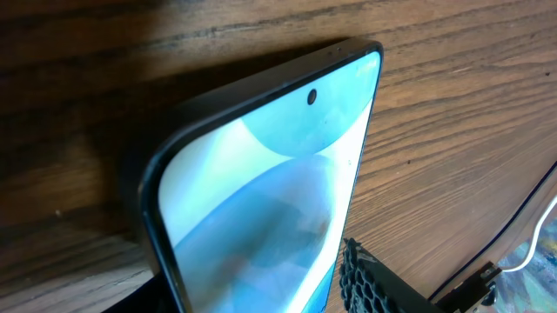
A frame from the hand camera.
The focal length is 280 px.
tool tip to the phone, in tool frame
Left: 0.01 metres, then up: 0.04 metres, then back: 0.02 metres.
